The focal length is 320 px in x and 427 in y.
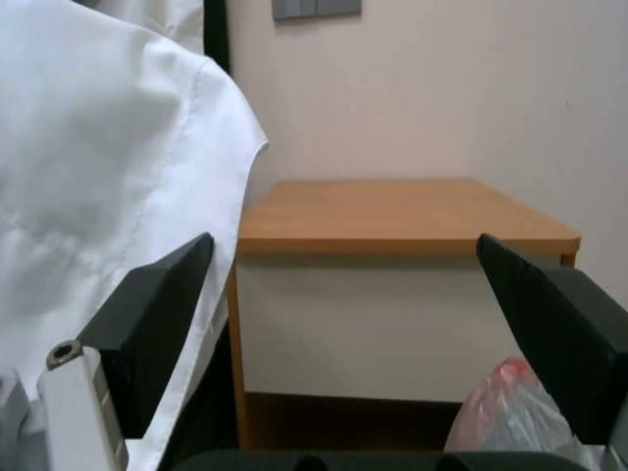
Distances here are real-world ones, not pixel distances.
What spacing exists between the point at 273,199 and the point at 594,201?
2.109 ft

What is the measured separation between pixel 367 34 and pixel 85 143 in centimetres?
61.3

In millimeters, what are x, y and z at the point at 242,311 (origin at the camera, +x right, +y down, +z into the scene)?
(-90, 71, 402)

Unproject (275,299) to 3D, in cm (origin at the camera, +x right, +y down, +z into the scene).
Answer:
(-4.8, 5.9, 39.1)

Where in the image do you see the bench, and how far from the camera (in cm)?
(399, 216), 41.1 cm

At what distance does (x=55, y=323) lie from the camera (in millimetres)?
113

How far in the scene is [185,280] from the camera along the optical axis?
0.101 m

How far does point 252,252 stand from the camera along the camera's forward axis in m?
0.361

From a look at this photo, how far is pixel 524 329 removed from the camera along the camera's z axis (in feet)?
0.312

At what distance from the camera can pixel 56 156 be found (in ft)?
0.360

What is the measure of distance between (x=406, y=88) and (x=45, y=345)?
0.648m

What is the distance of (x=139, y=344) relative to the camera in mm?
77

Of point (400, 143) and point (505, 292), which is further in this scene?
point (400, 143)

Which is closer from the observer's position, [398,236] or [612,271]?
[398,236]

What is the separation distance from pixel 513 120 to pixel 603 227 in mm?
254

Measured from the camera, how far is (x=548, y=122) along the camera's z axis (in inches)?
24.38

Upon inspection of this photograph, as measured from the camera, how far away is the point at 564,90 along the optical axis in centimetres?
60.5
